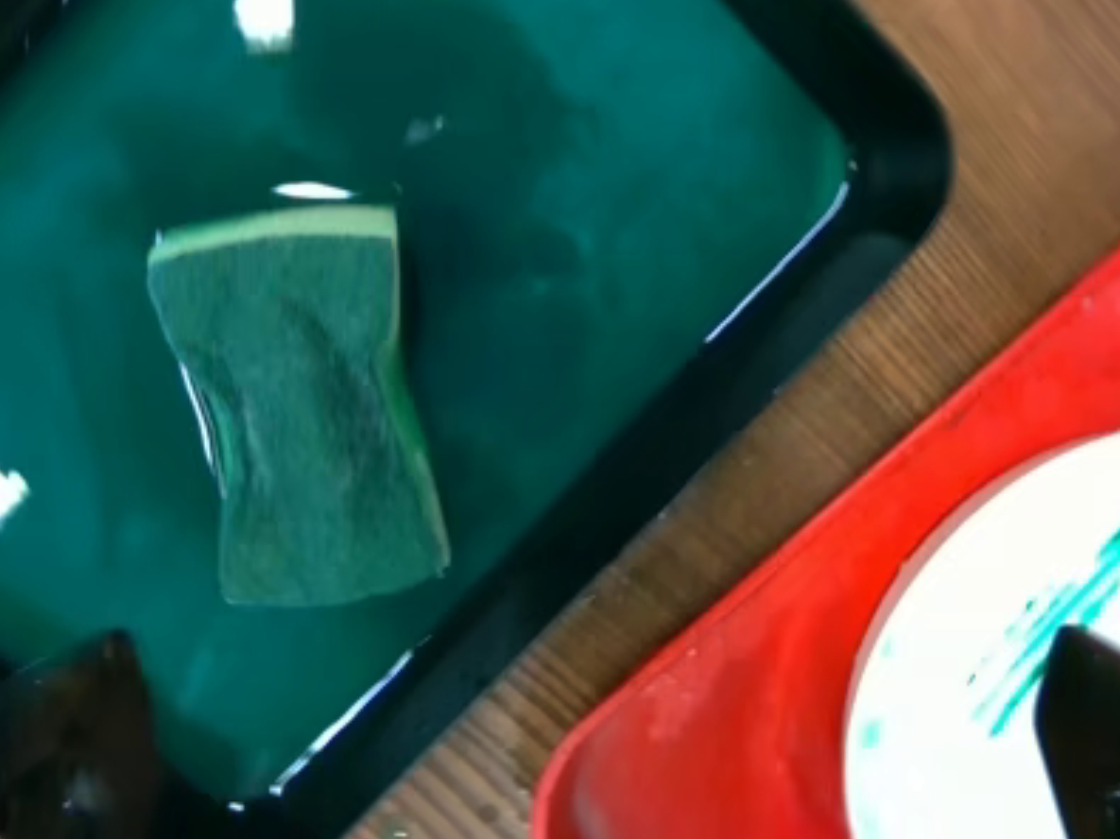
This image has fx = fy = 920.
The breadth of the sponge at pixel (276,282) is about 5 cm.
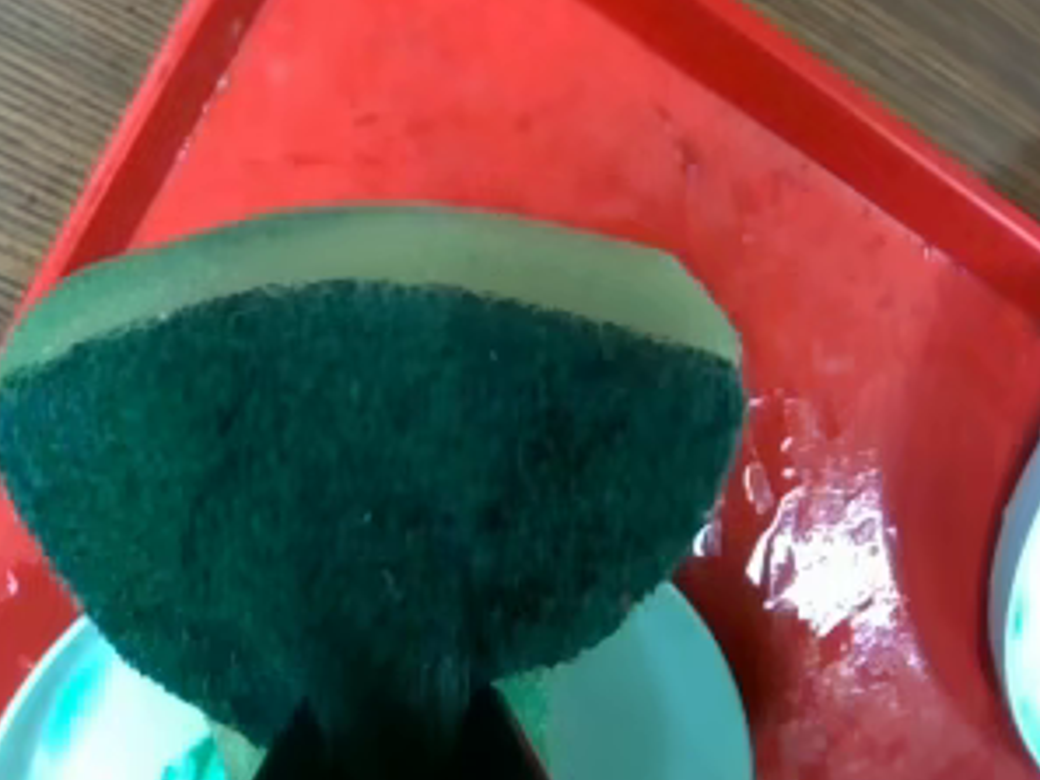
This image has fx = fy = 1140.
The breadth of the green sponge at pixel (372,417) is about 5 cm.
